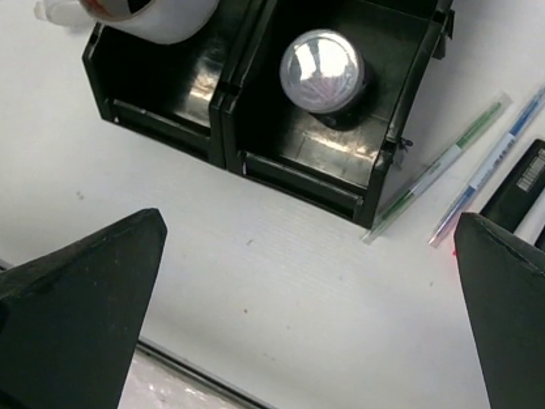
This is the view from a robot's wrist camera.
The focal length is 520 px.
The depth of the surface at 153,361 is 44.3 cm.
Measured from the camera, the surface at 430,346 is 37.6 cm away.
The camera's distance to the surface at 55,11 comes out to 45.2 cm.
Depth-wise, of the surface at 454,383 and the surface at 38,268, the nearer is the surface at 38,268.
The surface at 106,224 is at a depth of 46.5 cm.
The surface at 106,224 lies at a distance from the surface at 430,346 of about 28.8 cm.
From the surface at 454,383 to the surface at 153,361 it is 23.9 cm.
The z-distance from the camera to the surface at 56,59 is 48.7 cm.
